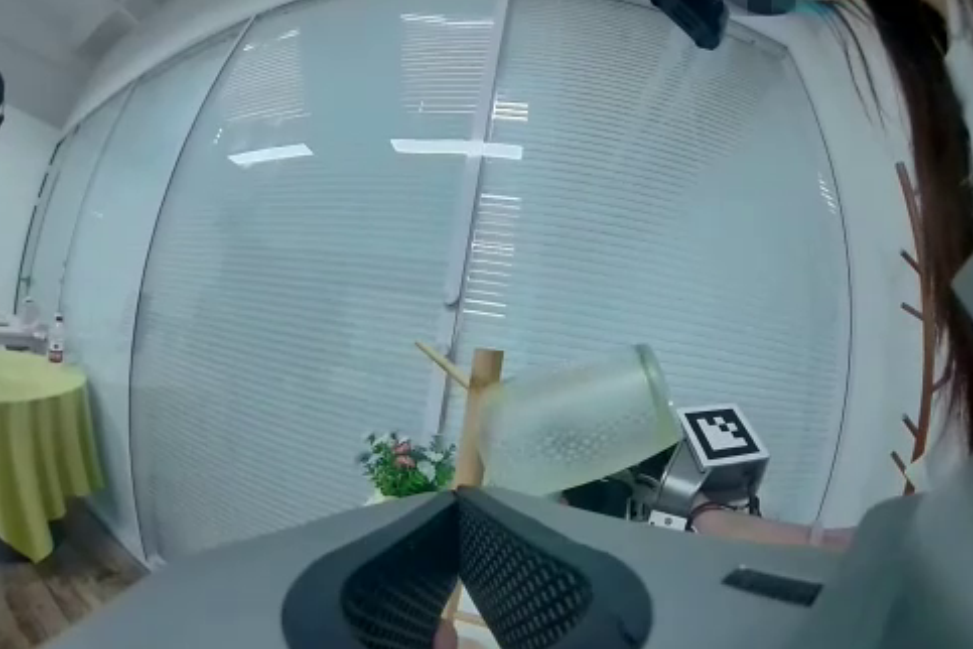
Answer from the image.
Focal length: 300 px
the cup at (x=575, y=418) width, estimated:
6.0 cm
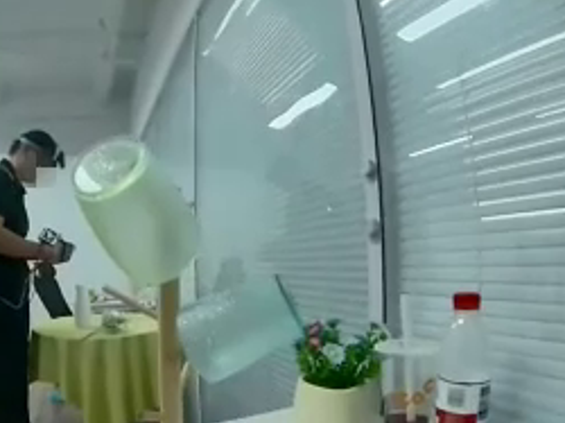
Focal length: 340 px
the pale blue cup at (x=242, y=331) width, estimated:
7.0 cm
